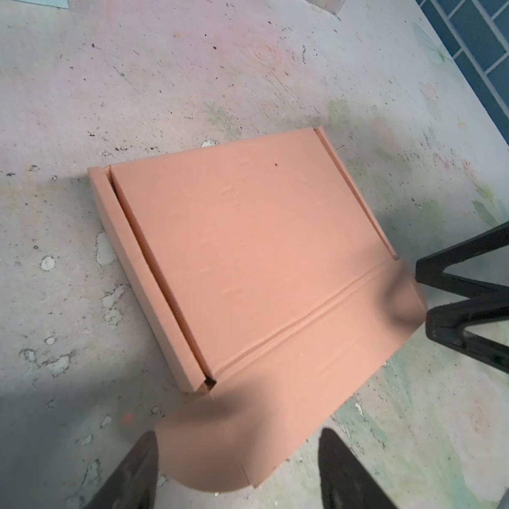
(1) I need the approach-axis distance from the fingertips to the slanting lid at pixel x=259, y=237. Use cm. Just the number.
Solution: 8.2
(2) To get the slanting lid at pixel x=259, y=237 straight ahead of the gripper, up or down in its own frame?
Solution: up
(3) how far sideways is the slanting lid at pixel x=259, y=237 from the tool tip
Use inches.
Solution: right 0.6
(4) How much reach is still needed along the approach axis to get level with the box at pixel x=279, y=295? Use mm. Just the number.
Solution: 62
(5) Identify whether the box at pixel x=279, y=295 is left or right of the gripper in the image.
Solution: right
